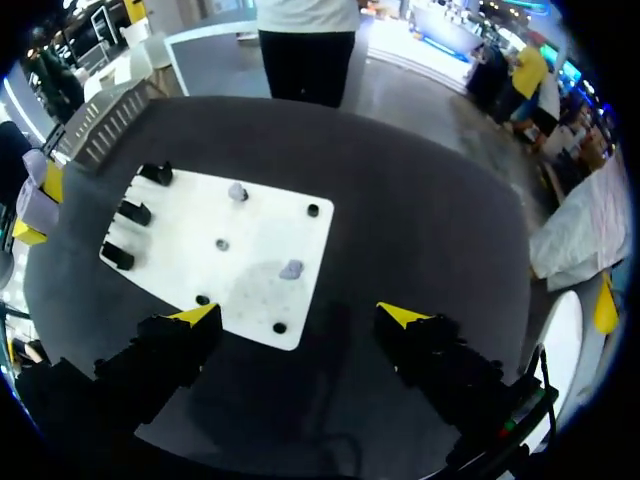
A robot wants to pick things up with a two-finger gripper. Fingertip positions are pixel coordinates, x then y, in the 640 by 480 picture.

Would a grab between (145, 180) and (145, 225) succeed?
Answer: No

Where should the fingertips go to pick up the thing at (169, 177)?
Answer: [[145, 195], [172, 160]]

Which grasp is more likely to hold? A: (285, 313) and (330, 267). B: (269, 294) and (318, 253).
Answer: B

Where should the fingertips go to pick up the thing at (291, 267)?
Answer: [[270, 279], [313, 264]]

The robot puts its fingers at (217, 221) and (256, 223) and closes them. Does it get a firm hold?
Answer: No

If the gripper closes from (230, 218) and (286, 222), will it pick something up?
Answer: No

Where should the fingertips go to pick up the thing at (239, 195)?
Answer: [[225, 209], [255, 191]]

